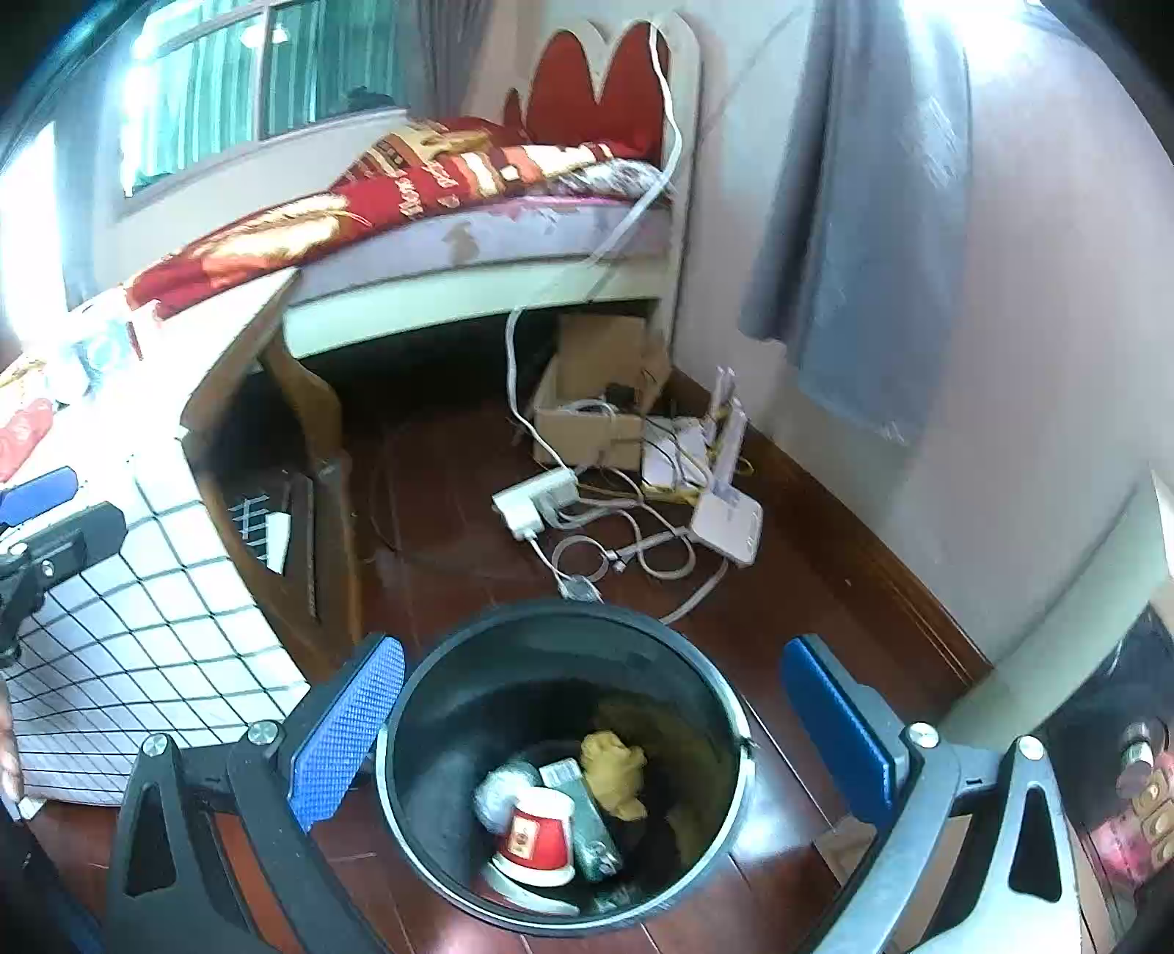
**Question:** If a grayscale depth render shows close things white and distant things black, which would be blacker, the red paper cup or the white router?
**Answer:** the white router

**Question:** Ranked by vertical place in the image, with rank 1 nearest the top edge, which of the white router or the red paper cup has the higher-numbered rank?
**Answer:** the red paper cup

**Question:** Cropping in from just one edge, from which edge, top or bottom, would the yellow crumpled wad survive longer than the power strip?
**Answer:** top

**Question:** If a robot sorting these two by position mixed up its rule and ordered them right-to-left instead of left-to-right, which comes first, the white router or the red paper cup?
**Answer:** the white router

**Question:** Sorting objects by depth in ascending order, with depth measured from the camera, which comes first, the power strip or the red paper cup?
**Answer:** the red paper cup

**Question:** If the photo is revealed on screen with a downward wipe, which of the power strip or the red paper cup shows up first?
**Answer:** the power strip

